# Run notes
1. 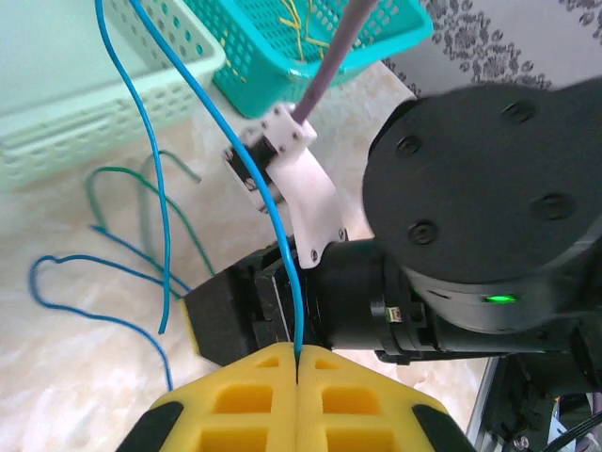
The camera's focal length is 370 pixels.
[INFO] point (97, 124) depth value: 24.8 centimetres
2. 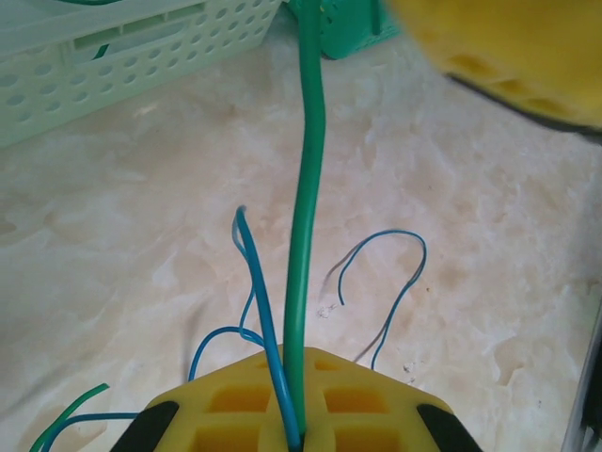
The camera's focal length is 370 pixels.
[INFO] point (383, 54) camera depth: 35.1 centimetres
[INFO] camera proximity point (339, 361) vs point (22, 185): Point (339, 361)
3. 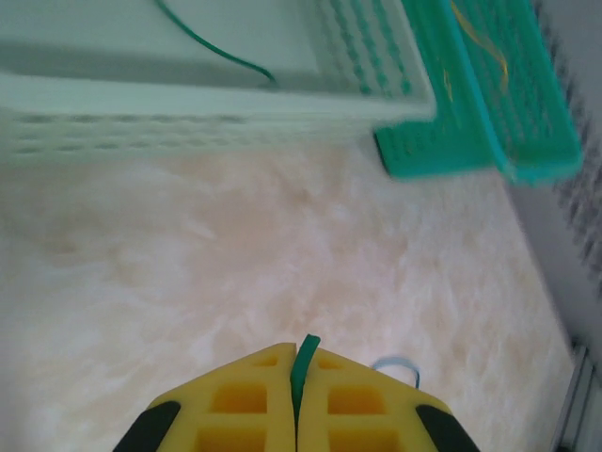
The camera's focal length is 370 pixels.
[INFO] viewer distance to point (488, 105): 44.9 centimetres
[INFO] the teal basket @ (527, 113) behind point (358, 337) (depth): 15.9 centimetres
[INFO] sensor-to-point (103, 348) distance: 16.4 centimetres
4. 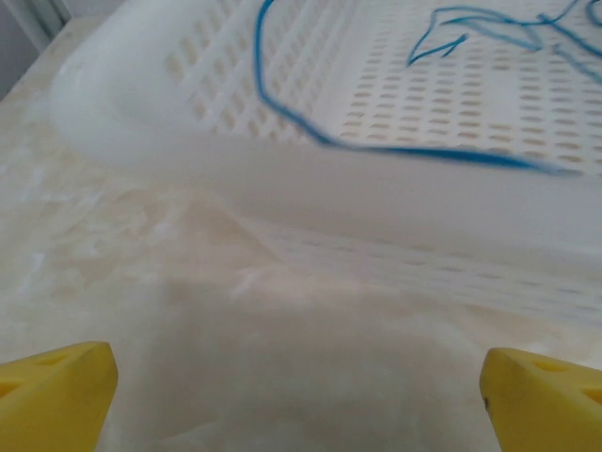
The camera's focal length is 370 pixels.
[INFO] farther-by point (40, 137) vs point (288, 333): 10.8 centimetres
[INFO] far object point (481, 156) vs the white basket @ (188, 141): Point (481, 156)
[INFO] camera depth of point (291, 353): 14.9 centimetres
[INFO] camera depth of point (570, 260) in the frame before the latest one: 55.9 centimetres
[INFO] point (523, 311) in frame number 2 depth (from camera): 31.5 centimetres
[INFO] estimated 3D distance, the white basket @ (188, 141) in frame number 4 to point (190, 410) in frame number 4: 11.3 centimetres
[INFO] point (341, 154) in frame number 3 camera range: 30.7 centimetres
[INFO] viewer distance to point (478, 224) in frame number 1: 8.7 centimetres
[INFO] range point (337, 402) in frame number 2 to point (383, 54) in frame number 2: 35.2 centimetres
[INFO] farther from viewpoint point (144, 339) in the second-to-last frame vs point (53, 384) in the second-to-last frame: Point (144, 339) in the second-to-last frame
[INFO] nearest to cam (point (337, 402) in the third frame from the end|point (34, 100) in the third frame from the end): Point (337, 402) in the third frame from the end
